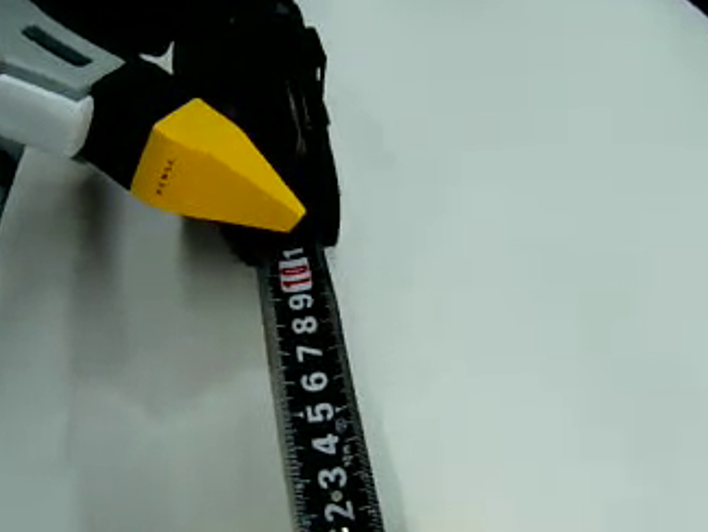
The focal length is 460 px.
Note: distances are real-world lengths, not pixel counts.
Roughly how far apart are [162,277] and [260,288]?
1.97 inches

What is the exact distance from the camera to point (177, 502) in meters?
0.132

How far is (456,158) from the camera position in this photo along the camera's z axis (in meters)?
0.200

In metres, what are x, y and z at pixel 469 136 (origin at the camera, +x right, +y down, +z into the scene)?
(0.054, -0.062, 0.207)

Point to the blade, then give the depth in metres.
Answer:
[319,424], 0.119 metres

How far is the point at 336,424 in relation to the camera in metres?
0.118

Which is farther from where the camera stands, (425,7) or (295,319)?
(425,7)

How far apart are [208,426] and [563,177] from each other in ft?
0.576

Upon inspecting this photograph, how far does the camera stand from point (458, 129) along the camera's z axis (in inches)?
8.25

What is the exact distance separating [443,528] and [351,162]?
0.154 meters

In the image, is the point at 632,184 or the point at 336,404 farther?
the point at 632,184

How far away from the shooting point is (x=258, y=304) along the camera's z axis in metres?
0.170

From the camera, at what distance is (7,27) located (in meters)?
0.100

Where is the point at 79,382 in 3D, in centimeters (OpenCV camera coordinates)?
(-11.3, 4.5, 16.2)

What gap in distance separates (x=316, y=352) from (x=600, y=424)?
96mm

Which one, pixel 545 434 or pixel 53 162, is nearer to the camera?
pixel 545 434

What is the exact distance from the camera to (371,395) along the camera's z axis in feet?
0.480

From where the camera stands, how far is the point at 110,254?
0.646 ft
